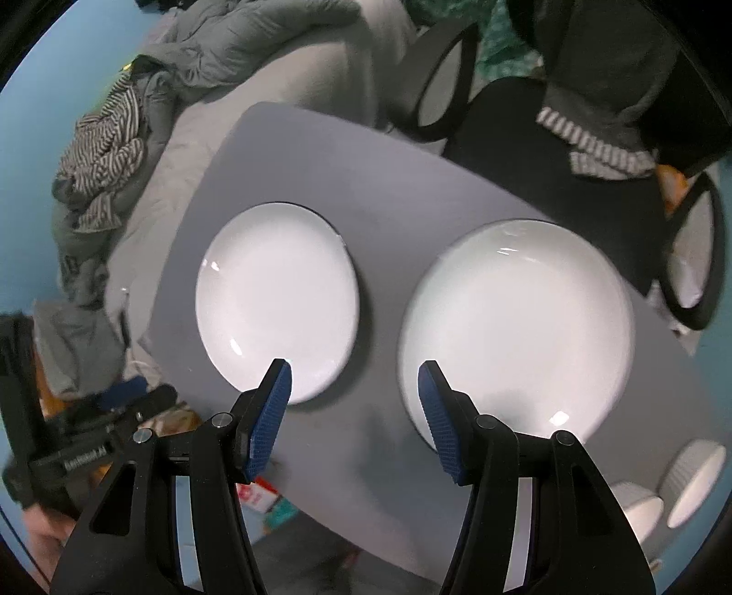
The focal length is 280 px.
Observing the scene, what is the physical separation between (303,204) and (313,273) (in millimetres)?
70

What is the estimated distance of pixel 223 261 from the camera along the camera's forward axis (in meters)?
0.250

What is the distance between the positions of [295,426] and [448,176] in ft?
0.867

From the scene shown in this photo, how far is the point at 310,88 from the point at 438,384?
0.760 m

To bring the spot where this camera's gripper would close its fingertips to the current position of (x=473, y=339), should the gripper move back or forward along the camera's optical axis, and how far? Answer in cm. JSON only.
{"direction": "forward", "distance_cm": 5.4}

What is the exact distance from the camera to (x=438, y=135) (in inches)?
15.72

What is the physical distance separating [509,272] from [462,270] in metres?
0.037

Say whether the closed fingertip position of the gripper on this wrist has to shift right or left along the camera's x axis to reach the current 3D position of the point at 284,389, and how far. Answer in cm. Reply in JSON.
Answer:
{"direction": "left", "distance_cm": 2.9}

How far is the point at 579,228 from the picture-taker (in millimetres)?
344

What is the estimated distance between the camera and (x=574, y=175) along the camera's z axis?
339 mm

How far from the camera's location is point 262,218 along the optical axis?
0.758 ft

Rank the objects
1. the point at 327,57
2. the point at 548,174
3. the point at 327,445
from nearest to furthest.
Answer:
the point at 327,445 < the point at 548,174 < the point at 327,57

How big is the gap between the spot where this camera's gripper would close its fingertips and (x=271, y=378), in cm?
4.3

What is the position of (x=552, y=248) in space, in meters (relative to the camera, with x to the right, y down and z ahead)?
(0.131, -0.032, 0.151)

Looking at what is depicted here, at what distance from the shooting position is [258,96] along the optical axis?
0.578 metres

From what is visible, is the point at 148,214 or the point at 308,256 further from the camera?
the point at 148,214

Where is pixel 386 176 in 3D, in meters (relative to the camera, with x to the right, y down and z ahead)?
(0.028, -0.102, 0.224)

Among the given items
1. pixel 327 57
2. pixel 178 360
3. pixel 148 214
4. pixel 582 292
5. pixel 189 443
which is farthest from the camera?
pixel 148 214

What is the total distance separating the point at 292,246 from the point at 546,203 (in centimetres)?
40.2

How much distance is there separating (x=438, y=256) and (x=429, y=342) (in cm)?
7.1

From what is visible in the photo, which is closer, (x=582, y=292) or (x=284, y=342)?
(x=582, y=292)

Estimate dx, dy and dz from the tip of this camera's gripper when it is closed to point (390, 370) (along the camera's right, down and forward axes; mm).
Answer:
(28, 23, 92)

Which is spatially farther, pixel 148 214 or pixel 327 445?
pixel 148 214

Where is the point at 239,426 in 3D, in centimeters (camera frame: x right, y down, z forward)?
(-3.5, 4.0, 7.4)

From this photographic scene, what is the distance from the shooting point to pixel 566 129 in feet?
1.062

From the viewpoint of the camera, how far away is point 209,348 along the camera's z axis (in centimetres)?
24.4

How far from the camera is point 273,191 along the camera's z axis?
0.259m
